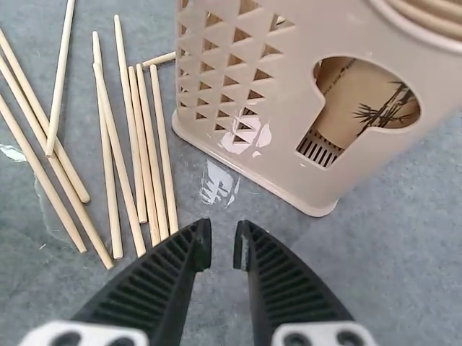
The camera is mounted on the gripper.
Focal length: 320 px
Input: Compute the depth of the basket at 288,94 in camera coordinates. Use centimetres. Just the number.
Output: 16.5
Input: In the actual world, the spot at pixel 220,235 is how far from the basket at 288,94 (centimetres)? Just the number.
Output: 11.2
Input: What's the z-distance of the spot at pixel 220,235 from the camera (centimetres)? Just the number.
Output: 22.8
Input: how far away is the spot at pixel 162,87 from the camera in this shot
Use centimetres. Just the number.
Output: 27.5
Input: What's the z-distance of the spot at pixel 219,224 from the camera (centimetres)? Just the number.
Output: 23.1
